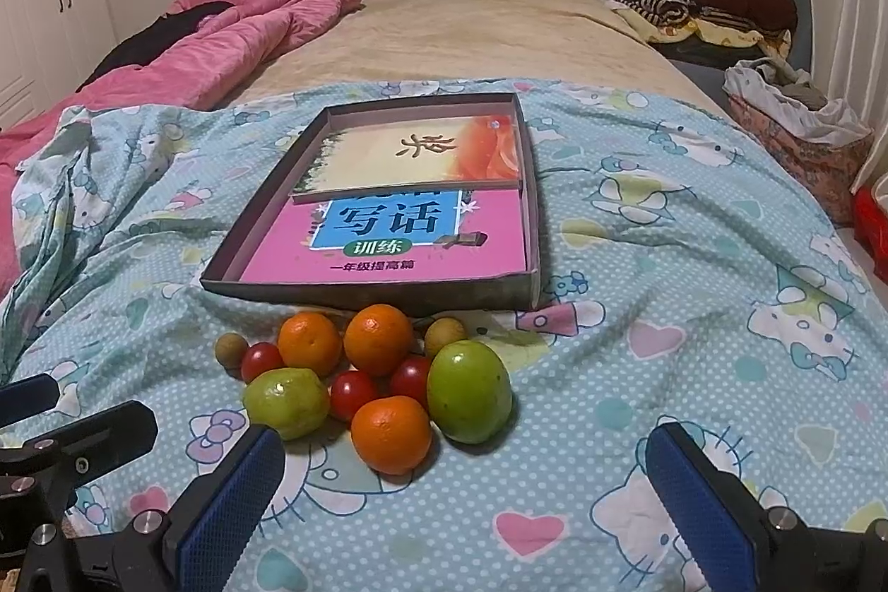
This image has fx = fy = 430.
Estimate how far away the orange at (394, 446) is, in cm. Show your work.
True span ≈ 3.9 cm
Edge pixels: (382, 398), (401, 474)
Apparent span = √((401 - 382)² + (474 - 398)²) = 78 px
Distance = focal length · true span / apparent span = 430 · 3.9 / 78 = 21.5 cm
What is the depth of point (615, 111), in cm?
45.6
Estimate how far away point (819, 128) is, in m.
0.845
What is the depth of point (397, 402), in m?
0.210
